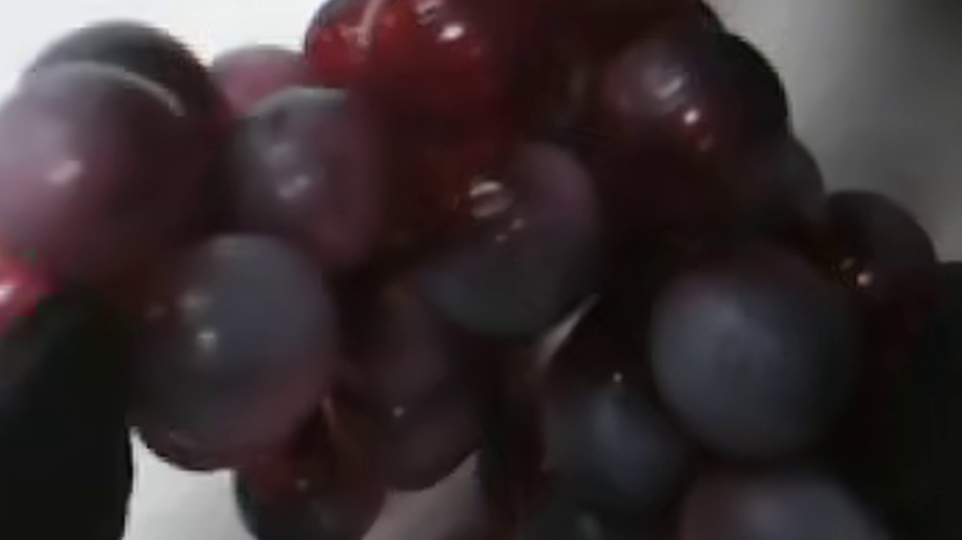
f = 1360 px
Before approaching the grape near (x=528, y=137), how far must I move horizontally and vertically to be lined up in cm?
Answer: right: 0.1; up: 1.8
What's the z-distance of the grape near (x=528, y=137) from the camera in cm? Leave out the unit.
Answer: 12.7
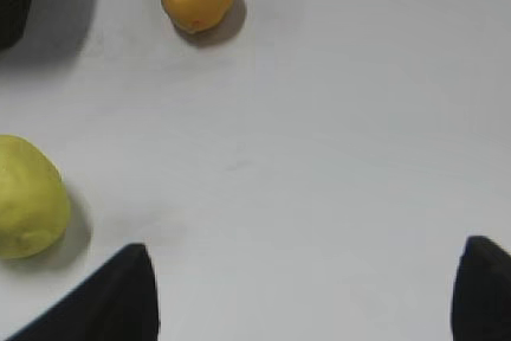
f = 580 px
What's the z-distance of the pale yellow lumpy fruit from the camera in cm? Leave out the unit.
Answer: 31.9
